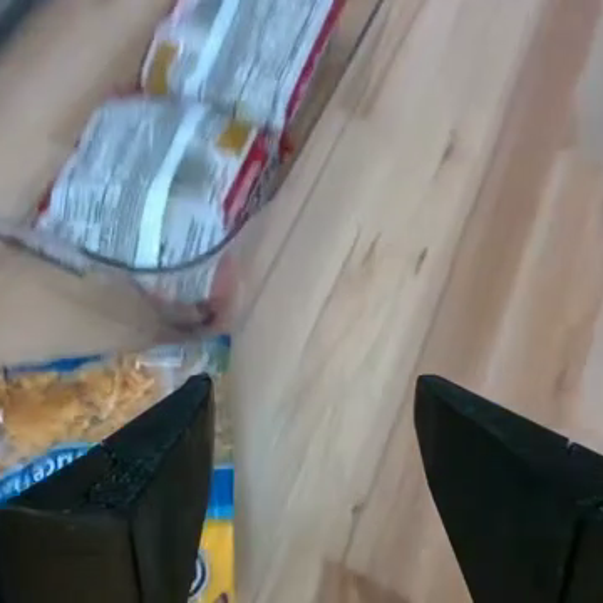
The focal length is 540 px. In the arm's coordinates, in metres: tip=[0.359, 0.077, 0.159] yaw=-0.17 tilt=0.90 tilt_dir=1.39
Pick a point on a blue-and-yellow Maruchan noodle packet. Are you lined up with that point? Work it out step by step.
Blue-and-yellow Maruchan noodle packet: at (51, 404)
Going straight down, the gripper lands at: (289, 533)
Error right in the picture ≈ -0.108 m
Error up in the picture ≈ 0.048 m
Picture right, in the arm's axes = (cos(yaw), sin(yaw)) = (cos(-0.17), sin(-0.17)) = (0.986, -0.169)
Picture up, in the arm's axes = (-sin(yaw), cos(yaw)) = (0.169, 0.986)
Move = error right × picture right + error up × picture up = -0.108 × (0.986, -0.169) + 0.048 × (0.169, 0.986) = (-0.098, 0.066) m
New position = tip + move = (0.359, 0.077) + (-0.098, 0.066) = (0.261, 0.143) m
Length of the move = √((-0.098)² + 0.066²) = 0.118 m
Lined up (within 0.02 m)? 0.118 ≥ 0.02, so no
